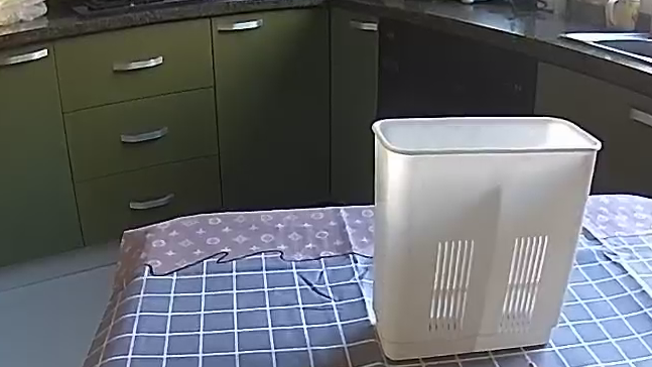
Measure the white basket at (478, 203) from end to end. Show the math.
Actual span ~ 16.3 cm
Endpoints: (486, 118), (486, 349)
Apparent span = 349 - 118 = 231 px
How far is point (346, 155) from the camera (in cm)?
205.2
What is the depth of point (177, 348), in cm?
45.2
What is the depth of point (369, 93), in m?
1.822
